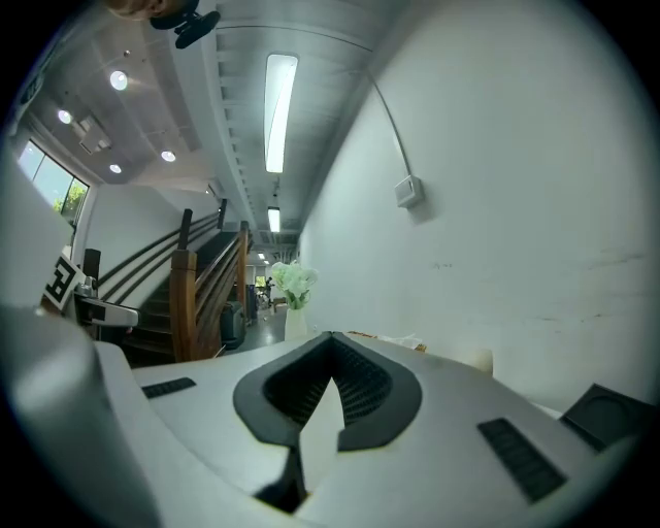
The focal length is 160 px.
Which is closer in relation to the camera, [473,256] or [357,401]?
[357,401]

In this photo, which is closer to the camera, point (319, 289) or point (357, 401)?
point (357, 401)

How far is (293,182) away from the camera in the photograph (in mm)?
2358

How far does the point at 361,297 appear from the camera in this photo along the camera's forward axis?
34.53 inches

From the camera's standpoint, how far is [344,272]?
3.688ft

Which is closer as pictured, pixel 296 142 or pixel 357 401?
pixel 357 401

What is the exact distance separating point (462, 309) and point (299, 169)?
94.13 inches

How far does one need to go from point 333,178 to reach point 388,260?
1.097 meters

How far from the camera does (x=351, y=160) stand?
1.021m

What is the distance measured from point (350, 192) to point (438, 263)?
0.812m

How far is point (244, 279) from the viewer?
3.044m

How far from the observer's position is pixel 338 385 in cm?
9.1

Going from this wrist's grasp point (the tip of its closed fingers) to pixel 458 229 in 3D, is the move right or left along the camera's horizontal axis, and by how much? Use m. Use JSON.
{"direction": "right", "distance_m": 0.350}

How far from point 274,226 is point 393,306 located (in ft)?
10.899

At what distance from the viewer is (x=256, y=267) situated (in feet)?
13.663

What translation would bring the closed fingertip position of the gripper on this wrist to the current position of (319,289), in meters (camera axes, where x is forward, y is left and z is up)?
(1.783, 0.152, -0.335)

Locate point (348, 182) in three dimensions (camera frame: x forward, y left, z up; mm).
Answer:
(1077, -117, 557)

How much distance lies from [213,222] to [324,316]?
4727mm

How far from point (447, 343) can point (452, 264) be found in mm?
232

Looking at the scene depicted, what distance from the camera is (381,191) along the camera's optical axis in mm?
696

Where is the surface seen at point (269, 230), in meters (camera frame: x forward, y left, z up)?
(4.077, 1.713, 0.750)

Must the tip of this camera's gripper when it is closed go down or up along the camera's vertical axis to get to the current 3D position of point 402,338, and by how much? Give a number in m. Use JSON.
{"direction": "down", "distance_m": 0.166}

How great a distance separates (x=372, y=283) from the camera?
2.530ft

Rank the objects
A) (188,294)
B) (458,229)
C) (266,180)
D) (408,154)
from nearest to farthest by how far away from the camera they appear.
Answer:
(458,229) → (408,154) → (188,294) → (266,180)

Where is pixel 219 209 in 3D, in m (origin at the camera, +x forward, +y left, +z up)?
(4.426, 3.771, 1.601)

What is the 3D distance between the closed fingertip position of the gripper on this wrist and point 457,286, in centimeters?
42.7

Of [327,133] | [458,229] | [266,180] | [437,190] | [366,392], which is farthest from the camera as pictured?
[266,180]
